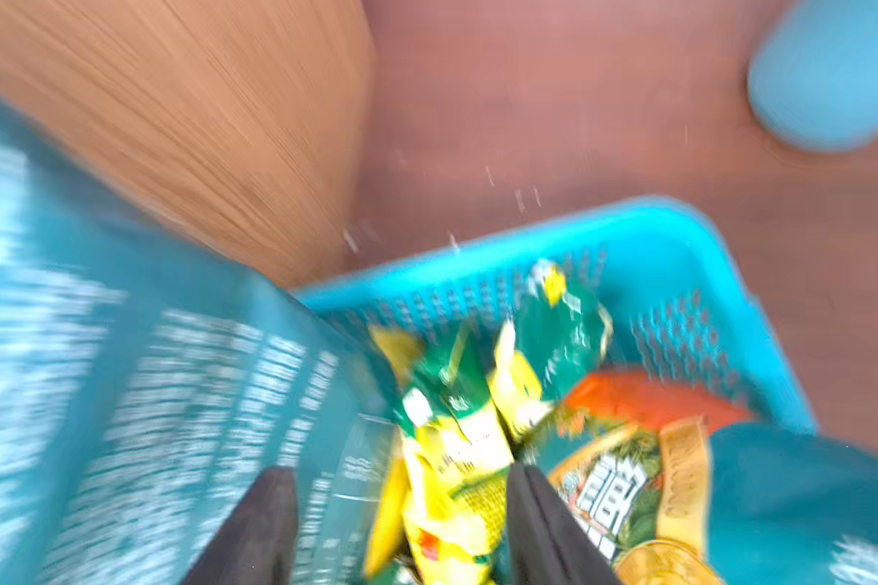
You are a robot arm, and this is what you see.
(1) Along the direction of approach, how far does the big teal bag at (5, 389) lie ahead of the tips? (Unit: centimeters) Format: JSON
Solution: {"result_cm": 3.4}
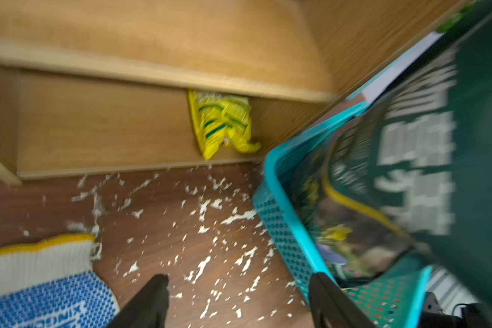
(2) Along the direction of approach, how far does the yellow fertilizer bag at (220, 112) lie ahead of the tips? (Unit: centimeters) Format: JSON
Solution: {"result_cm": 22.7}
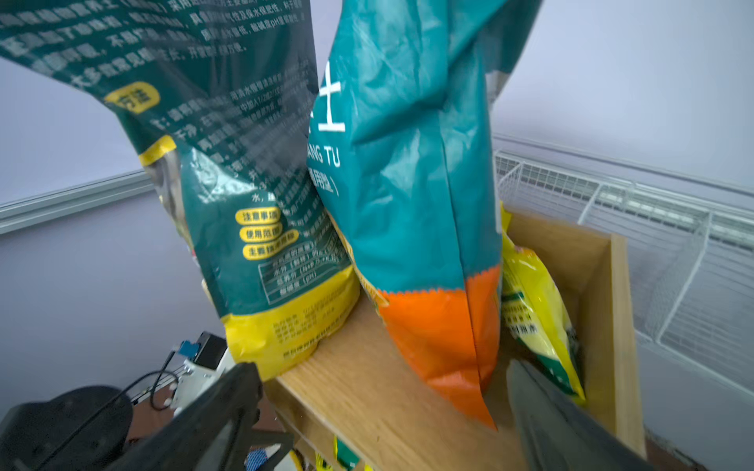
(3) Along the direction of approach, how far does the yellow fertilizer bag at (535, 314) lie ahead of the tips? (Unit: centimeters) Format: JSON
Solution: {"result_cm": 9.3}
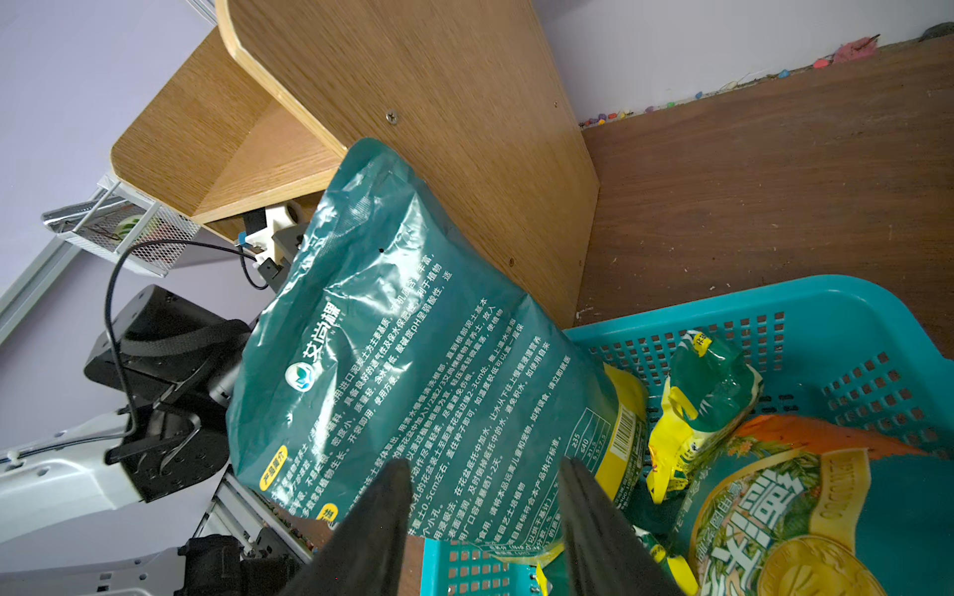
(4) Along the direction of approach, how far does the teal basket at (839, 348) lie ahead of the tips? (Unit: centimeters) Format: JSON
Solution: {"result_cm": 13.9}
